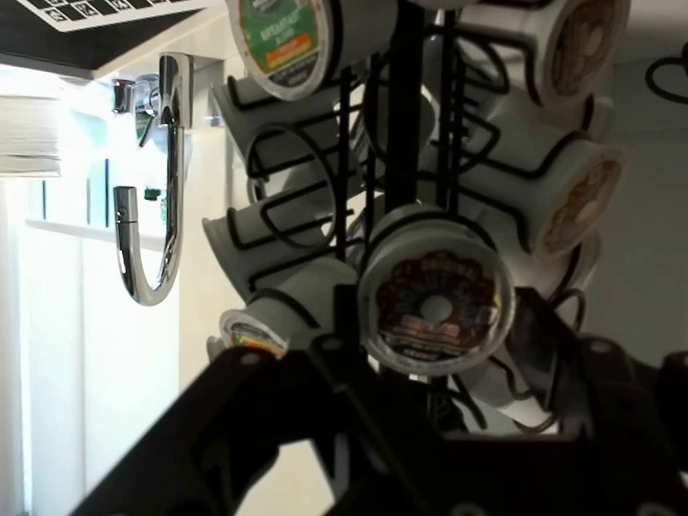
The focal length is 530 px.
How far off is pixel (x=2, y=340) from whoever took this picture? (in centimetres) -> 258.0 cm.
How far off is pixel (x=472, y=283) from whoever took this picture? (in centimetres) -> 15.5 cm.
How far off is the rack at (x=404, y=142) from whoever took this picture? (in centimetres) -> 23.1 cm.
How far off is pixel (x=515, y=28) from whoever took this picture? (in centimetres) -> 18.1 cm.
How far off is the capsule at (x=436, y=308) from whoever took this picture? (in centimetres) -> 16.1 cm.
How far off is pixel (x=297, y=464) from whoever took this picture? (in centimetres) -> 92.6 cm.
